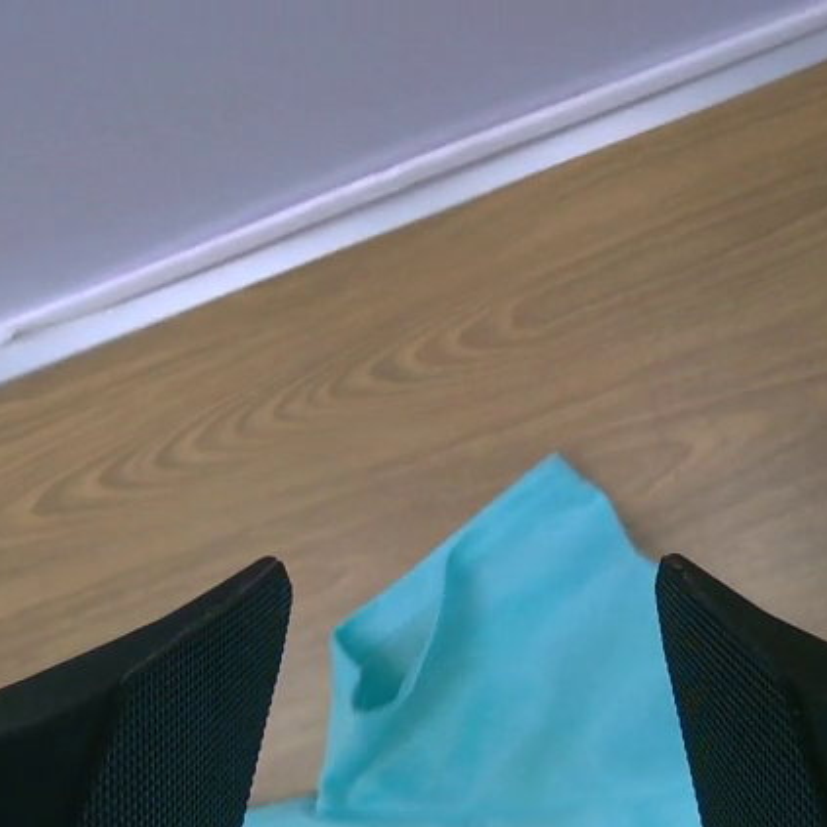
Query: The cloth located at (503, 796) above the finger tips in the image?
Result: no
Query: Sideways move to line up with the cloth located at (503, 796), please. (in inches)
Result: 0.3 right
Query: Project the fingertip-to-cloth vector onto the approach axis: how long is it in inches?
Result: 0.6
